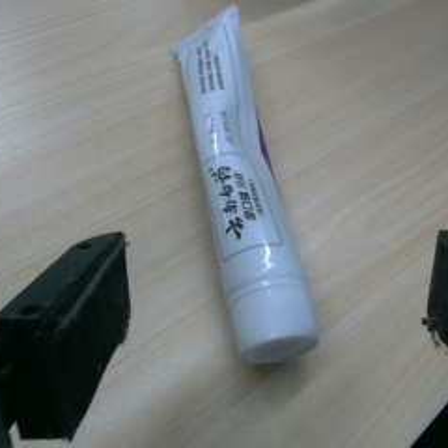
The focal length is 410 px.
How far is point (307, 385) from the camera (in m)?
0.140
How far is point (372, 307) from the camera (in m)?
0.160
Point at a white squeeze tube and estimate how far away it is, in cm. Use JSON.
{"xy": [264, 273], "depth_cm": 13.3}
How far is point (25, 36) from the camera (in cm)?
24.4
